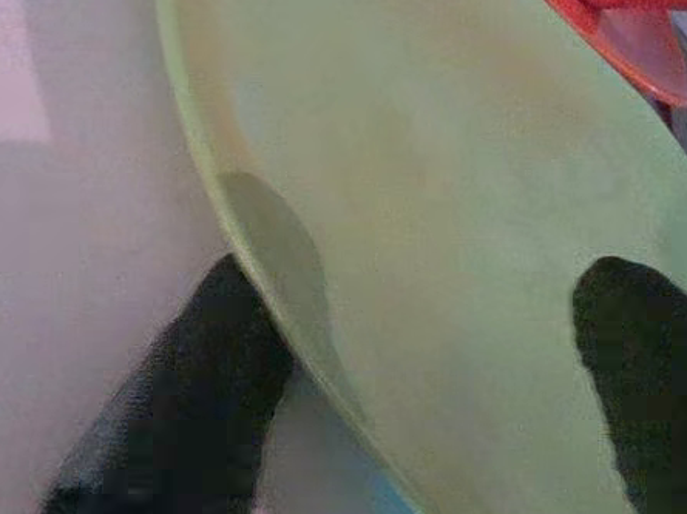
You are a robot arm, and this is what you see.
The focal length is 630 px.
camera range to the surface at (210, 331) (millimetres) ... 79
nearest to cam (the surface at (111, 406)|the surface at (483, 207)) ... surface at (111, 406)
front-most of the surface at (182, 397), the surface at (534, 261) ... surface at (182, 397)
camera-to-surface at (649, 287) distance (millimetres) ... 87
